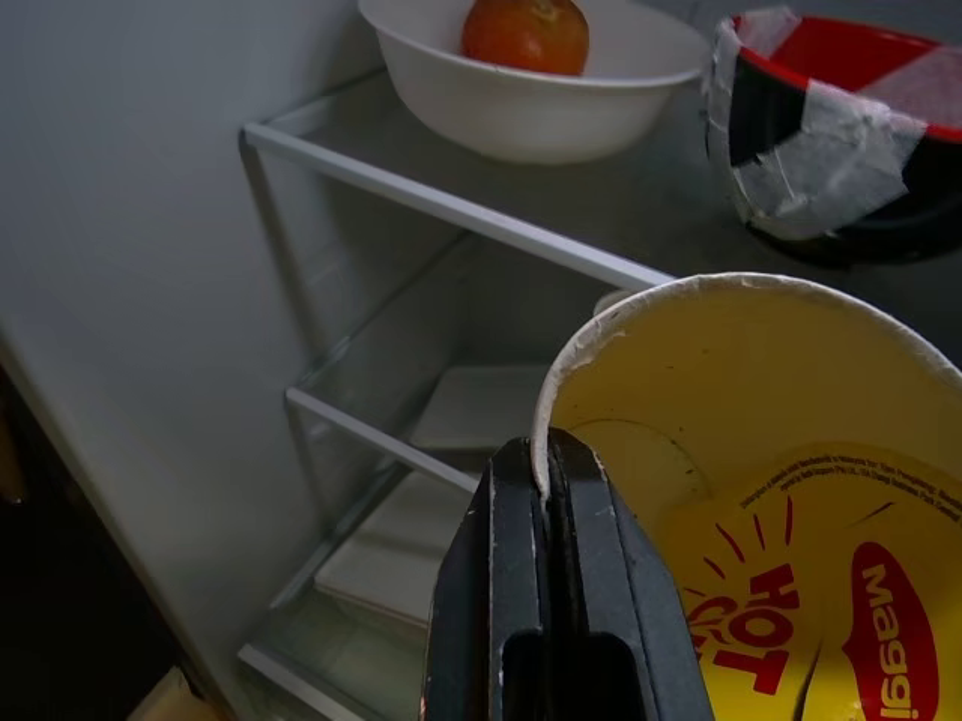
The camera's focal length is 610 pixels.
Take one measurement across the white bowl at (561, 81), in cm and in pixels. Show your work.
Real size ≈ 12.7 cm
Edge pixels: (393, 81), (689, 81)
Size in the image = 689 - 393 = 296 px
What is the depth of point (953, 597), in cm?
11.2
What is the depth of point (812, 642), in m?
0.127
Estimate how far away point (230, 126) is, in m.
0.282
